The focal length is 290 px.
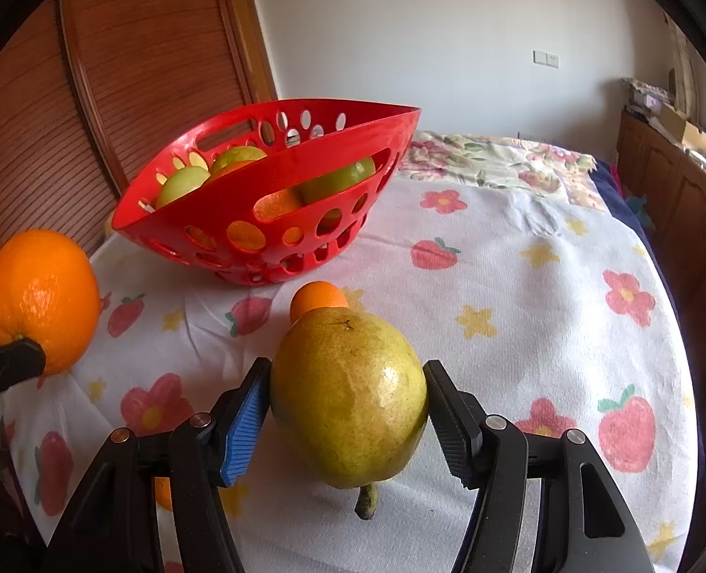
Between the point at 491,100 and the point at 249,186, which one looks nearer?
the point at 249,186

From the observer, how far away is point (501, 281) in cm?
17.4

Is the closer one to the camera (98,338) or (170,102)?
(98,338)

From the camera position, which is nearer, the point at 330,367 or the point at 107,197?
the point at 330,367

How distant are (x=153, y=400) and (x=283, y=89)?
2335mm

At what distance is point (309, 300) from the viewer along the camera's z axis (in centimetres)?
14.7

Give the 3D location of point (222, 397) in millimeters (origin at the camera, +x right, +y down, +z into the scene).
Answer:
(-45, 38, 88)

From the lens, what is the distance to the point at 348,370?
0.086 meters

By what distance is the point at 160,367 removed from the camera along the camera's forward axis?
0.162 metres

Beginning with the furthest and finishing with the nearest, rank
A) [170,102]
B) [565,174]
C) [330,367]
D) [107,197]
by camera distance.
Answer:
[565,174]
[170,102]
[107,197]
[330,367]

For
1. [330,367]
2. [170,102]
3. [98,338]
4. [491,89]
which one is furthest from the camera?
[491,89]

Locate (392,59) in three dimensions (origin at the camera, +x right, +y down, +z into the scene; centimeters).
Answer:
(26.0, -146.3, 145.6)

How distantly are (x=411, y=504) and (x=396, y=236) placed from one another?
0.180 metres

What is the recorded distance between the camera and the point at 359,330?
0.097m

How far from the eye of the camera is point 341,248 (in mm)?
196

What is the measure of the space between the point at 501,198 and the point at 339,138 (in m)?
0.203

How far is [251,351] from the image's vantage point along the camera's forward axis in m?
0.164

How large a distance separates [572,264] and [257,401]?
8.62 inches

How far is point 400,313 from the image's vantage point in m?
0.169

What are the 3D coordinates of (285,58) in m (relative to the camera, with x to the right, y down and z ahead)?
(-0.479, -1.664, 1.607)

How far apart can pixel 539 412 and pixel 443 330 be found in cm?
7.1

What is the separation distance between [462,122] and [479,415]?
2.042m

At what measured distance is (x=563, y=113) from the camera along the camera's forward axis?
1264 millimetres
